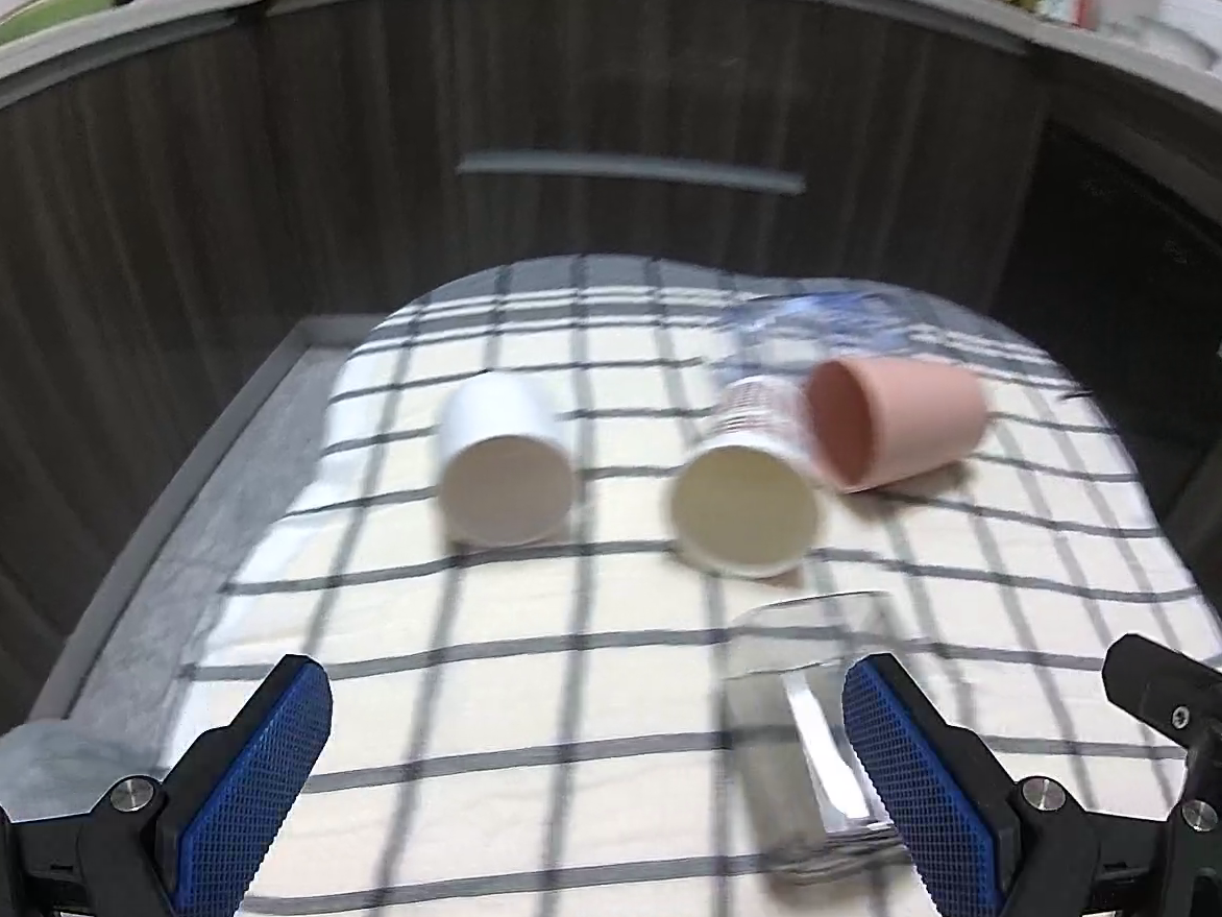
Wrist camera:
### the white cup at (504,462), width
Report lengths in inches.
2.3 inches

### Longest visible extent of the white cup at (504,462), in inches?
3.3 inches

